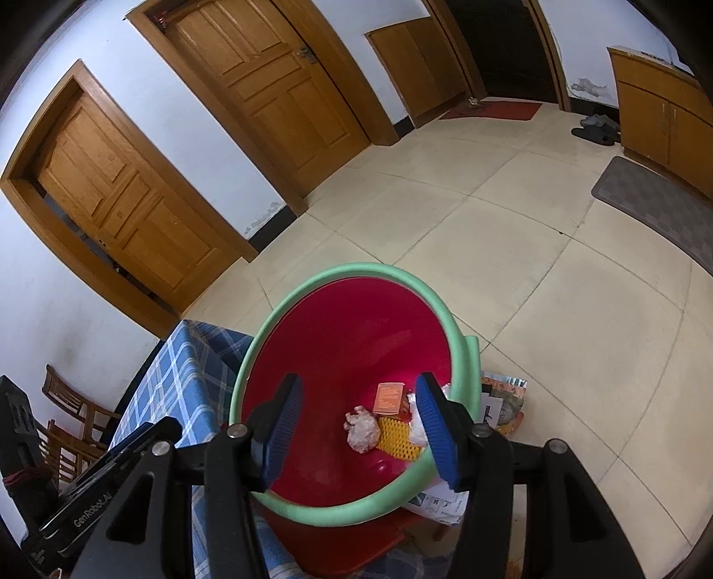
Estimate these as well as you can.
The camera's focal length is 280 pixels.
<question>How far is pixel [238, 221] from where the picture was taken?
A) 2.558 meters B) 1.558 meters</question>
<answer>B</answer>
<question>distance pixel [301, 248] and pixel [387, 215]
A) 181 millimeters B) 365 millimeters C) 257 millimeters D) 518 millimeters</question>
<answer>D</answer>
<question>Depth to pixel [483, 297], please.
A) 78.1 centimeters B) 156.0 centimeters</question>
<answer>A</answer>
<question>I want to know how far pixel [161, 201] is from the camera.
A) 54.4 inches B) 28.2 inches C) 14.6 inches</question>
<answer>A</answer>
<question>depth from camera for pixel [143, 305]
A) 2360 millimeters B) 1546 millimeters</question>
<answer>B</answer>
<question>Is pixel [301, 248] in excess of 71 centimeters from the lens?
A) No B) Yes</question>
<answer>B</answer>
